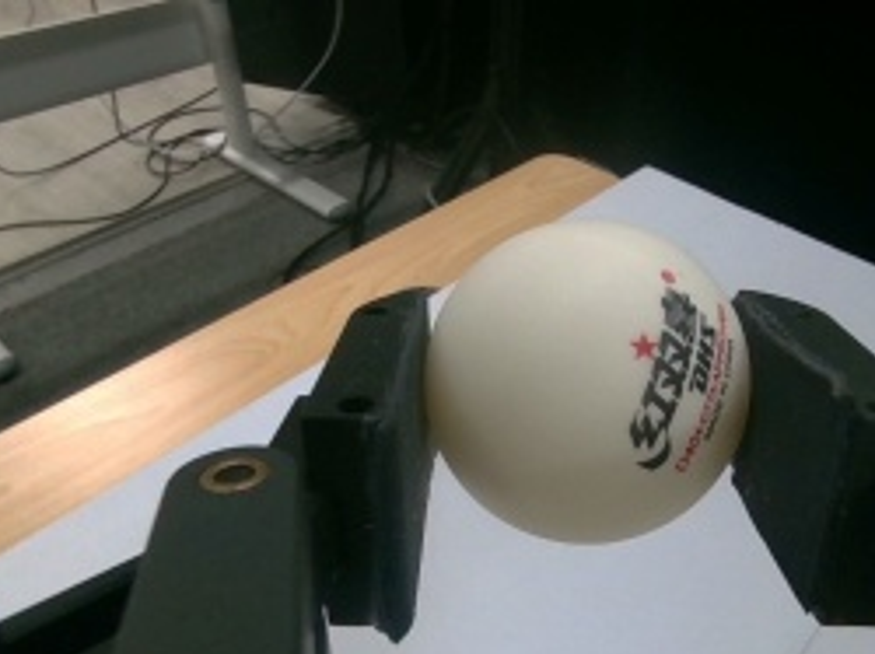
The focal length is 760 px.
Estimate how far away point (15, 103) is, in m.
1.509
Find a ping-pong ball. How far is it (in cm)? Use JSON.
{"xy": [586, 372], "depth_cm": 9.3}
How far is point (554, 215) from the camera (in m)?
0.628
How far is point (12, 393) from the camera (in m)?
1.370
